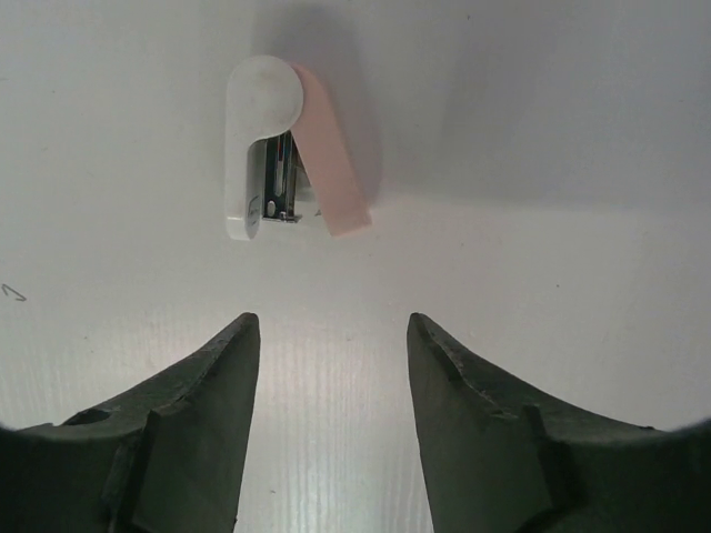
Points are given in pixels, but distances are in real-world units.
What's the straight distance from the point at <364, 415> over to the point at <167, 394>? No need to be exact.
Around 15 centimeters
What's the straight distance from the point at <302, 49> over to the point at <537, 259>? No need to be exact.
Around 12 centimeters
What's the straight distance from the point at <626, 327> over to the point at <437, 219>? No need to be exact.
Around 9 centimeters
how far away is the point at <537, 259> from the camera in this shot
No need to be exact.
Around 19 centimeters
